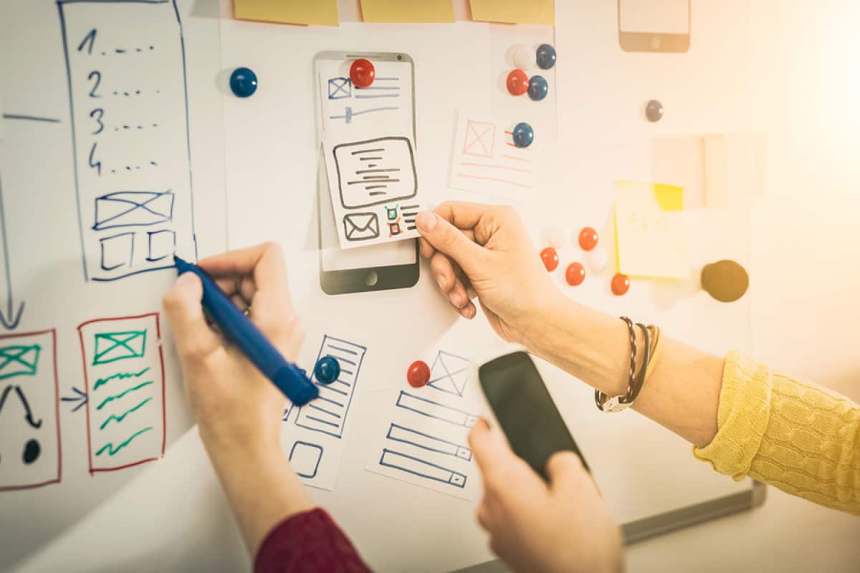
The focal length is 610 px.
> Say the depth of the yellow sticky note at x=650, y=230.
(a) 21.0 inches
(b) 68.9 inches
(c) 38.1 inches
a
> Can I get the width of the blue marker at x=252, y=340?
0.6 inches
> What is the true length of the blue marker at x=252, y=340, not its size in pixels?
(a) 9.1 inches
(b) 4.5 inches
b
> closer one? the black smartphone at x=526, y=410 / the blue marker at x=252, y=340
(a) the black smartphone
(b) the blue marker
b
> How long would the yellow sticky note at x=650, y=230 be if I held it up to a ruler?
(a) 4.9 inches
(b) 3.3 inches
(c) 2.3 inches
b
